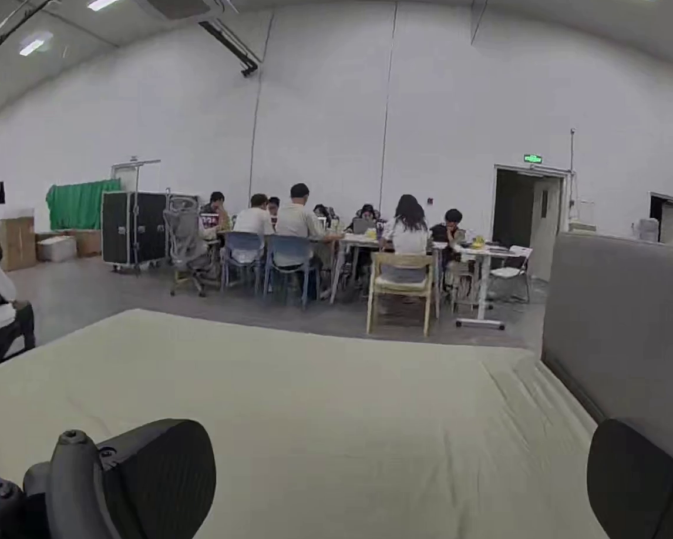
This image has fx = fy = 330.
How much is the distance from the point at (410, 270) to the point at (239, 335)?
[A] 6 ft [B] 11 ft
A
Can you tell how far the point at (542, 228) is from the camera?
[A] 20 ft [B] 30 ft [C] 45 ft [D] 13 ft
A
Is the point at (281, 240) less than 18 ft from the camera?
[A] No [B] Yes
B
